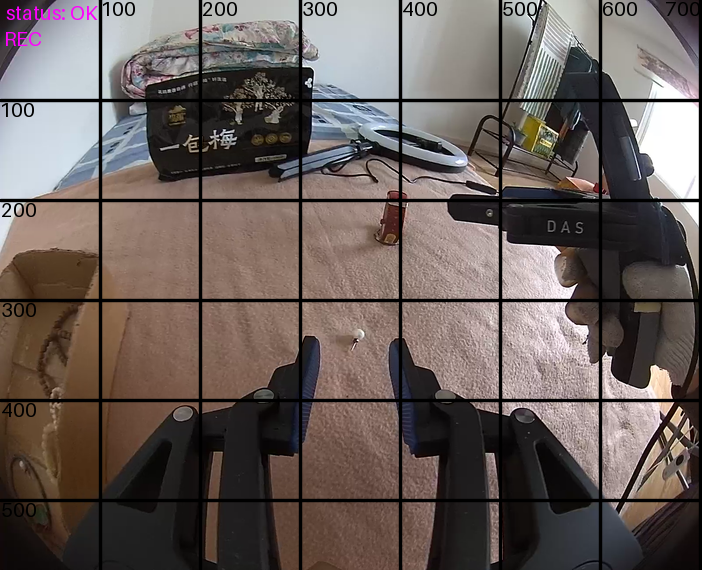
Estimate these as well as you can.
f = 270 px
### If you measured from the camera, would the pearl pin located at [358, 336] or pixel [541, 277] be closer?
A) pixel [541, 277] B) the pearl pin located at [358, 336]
B

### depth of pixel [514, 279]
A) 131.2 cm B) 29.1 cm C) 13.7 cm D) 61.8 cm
B

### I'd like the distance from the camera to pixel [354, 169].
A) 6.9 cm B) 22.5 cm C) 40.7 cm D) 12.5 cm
C

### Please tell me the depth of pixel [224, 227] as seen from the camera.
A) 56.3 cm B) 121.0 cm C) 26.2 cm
C

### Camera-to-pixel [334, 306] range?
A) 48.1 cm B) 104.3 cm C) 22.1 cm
C

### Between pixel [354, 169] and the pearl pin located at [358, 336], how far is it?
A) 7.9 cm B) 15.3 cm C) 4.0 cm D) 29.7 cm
D

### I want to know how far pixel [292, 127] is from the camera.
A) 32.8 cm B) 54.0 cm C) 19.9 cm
A

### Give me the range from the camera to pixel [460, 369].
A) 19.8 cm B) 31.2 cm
A

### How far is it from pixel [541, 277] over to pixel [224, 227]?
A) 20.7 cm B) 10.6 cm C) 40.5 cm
C

